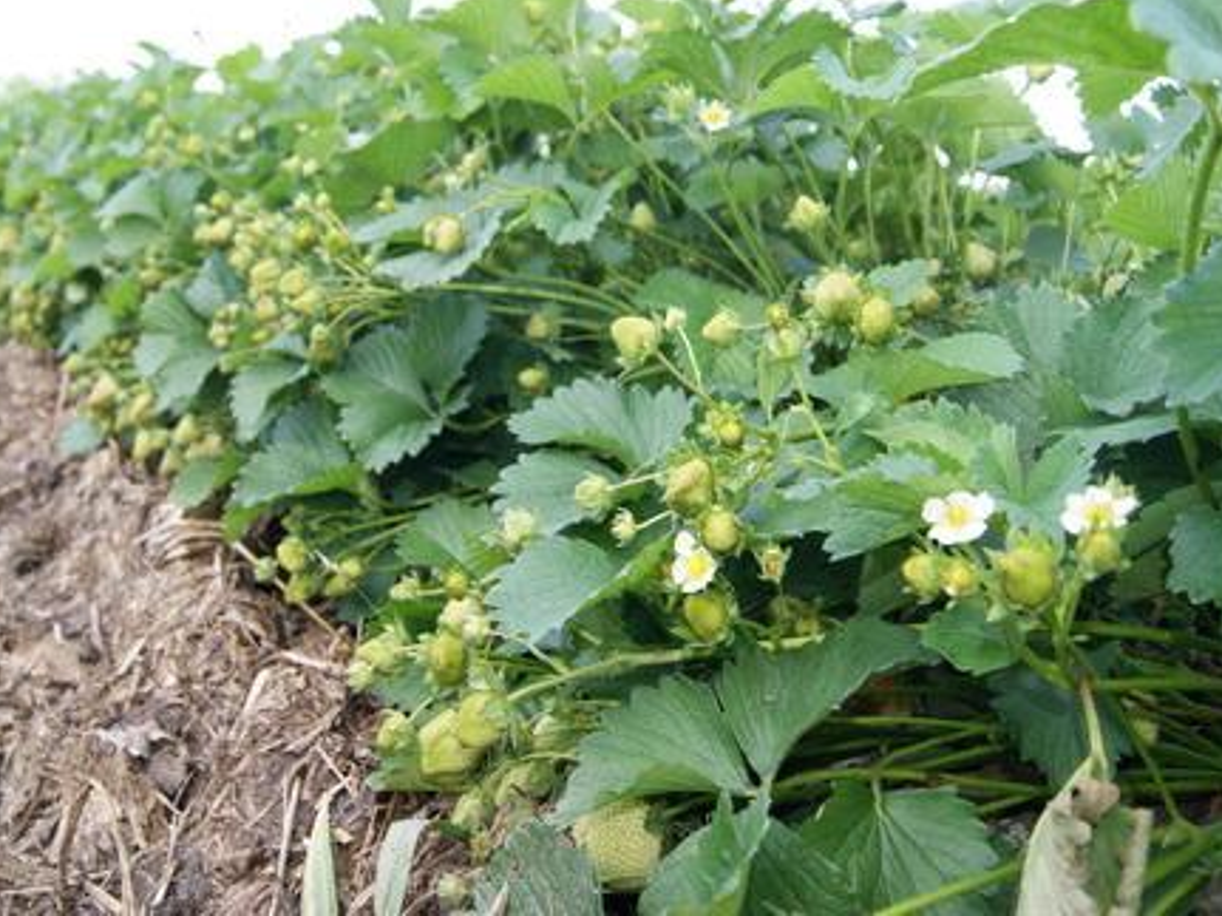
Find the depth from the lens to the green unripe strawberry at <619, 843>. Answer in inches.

Approximately 28.9 in.

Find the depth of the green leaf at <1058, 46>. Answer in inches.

Approximately 24.6 in.

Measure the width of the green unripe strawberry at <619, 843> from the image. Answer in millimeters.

Approximately 29 mm.

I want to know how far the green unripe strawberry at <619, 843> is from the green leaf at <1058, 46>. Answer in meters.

Approximately 0.298 m.

